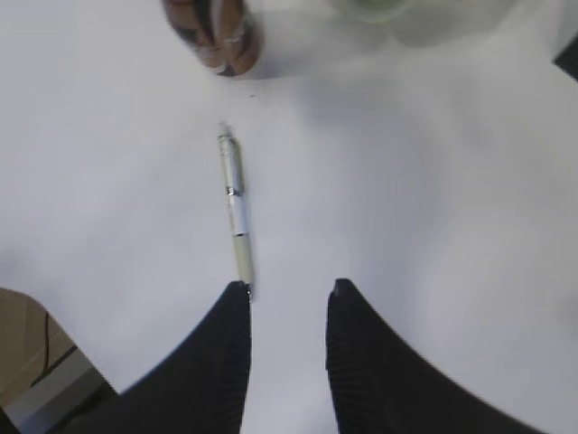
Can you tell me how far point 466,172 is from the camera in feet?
1.146

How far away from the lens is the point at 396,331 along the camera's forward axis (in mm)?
345

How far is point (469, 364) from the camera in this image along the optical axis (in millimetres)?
335

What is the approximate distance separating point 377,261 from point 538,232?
0.122m

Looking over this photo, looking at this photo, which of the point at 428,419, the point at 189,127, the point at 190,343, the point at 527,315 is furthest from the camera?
the point at 189,127

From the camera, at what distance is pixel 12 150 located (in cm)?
40.8

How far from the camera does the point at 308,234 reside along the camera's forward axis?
361mm

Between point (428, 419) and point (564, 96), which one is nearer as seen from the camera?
point (428, 419)

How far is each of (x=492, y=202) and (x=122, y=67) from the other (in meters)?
0.334

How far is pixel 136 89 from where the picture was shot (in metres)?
0.396

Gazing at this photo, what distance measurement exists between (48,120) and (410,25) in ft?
1.079

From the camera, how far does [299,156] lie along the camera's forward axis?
14.52 inches

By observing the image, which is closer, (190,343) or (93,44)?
(190,343)

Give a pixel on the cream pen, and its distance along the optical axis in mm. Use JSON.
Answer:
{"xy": [236, 212], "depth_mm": 367}

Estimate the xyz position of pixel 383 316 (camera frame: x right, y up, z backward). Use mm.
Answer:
(72, -92, -347)

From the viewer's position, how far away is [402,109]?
361 mm

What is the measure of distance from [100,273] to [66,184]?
8.6 cm

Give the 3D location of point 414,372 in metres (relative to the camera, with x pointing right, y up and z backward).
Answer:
(0.021, -0.029, -0.076)
